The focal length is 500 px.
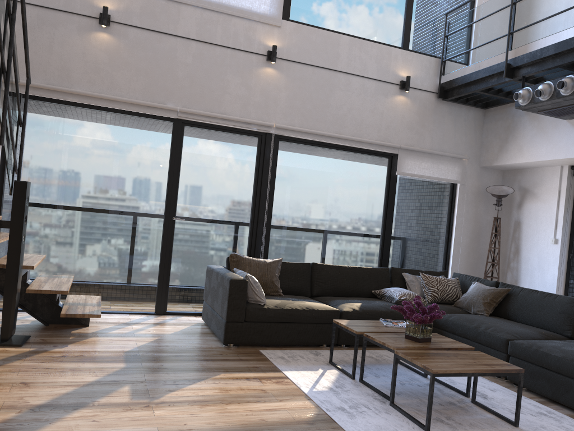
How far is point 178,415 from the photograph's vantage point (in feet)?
8.79

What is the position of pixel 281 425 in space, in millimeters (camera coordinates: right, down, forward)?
(-32, 1090, 2678)

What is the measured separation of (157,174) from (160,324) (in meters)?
1.51

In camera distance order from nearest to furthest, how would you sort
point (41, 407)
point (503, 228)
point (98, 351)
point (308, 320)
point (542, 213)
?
1. point (41, 407)
2. point (98, 351)
3. point (308, 320)
4. point (542, 213)
5. point (503, 228)

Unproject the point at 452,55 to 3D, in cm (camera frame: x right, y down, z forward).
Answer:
(201, -204, 604)

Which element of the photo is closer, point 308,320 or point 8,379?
point 8,379

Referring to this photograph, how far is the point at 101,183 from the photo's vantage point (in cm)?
494

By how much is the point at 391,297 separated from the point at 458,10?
389 cm

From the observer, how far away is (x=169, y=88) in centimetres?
507

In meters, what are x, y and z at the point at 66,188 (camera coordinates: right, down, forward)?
(-2.15, -0.33, 4.84)

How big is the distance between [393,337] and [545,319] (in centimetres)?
178

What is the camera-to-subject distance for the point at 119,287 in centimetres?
504

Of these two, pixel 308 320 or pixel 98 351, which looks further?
pixel 308 320

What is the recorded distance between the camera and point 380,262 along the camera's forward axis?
20.0ft

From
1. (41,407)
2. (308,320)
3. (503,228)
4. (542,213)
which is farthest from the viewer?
(503,228)

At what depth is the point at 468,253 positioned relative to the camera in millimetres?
6477

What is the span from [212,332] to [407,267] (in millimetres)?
2781

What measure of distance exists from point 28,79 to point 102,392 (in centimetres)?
244

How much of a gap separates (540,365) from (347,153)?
315cm

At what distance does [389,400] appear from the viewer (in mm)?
3214

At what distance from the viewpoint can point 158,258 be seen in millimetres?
5165

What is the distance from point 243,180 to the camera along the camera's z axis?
5.47 m

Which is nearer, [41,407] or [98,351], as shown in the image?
[41,407]
